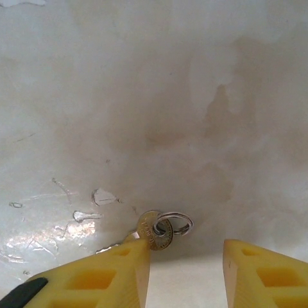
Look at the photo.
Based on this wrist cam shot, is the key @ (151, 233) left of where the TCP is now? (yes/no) Yes.
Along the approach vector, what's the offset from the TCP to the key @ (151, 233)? 8 mm.
